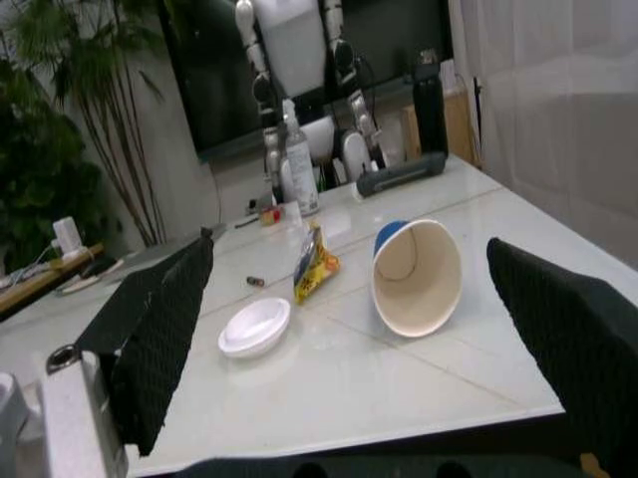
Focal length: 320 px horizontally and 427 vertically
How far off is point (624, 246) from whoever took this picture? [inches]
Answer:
42.8
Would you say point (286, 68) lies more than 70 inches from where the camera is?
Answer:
No
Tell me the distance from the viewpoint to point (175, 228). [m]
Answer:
2.884
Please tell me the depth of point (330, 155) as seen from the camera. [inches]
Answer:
45.9
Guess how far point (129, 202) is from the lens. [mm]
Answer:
2533
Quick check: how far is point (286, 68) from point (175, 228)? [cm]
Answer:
217.5
